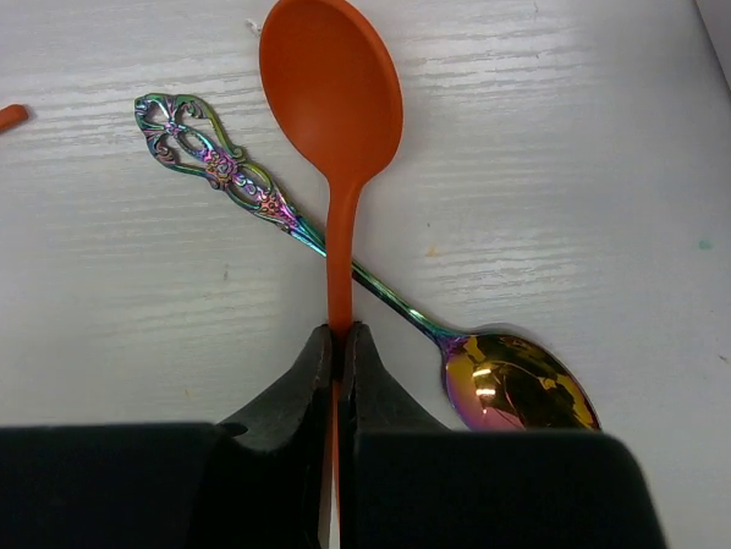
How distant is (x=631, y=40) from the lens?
12.7 cm

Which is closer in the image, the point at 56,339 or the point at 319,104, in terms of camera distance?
the point at 319,104

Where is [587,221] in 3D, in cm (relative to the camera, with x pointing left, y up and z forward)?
(-6.5, 1.6, 14.2)

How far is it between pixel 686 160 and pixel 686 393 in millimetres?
78

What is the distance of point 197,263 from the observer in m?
0.143

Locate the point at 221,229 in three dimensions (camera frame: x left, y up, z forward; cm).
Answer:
(4.2, 1.3, 14.0)

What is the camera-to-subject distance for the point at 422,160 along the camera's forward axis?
13.5 centimetres

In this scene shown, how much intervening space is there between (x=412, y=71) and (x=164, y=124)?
0.224ft

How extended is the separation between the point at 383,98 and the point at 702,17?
89 millimetres

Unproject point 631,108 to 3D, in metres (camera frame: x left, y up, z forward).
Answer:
(-0.073, 0.046, 0.133)

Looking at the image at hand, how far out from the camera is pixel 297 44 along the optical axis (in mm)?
112

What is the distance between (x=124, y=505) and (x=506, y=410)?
131mm

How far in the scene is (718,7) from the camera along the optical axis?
118 mm

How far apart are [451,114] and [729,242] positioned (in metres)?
0.094

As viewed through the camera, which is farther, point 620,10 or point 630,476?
point 620,10

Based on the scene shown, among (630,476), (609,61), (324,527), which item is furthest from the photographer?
(609,61)

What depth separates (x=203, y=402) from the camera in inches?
6.20

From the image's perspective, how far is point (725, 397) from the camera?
163 mm

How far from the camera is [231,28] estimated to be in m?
0.124

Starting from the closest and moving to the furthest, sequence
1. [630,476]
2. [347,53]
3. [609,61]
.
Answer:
[630,476] → [347,53] → [609,61]

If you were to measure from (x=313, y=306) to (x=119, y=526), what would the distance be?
0.119 meters

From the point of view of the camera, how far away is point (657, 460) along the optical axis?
0.170 metres
